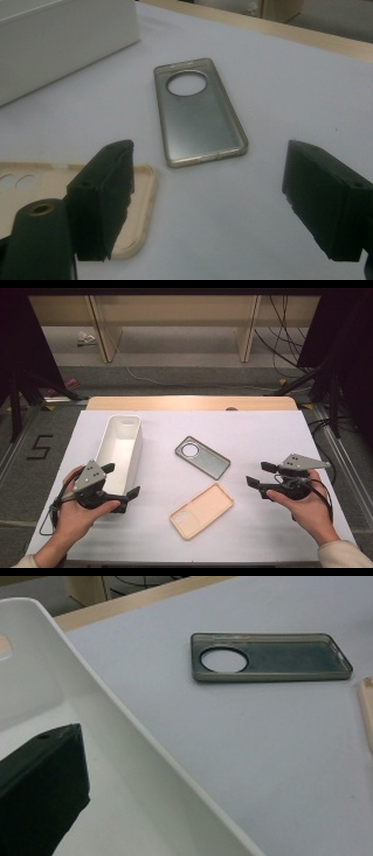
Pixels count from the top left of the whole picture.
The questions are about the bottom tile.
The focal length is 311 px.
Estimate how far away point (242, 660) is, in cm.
34.4
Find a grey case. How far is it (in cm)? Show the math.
Location: (267, 656)
Edges: (191, 658), (346, 658)
Size in pixels = 346 - 191 = 155 px
Real size ≈ 17.1 cm
Distance = focal length × real size / size in pixels = 311 × 17.1 / 155 = 34.3 cm
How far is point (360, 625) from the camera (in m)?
0.412
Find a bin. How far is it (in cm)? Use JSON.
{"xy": [17, 705], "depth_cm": 25.8}
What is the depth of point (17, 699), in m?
0.256
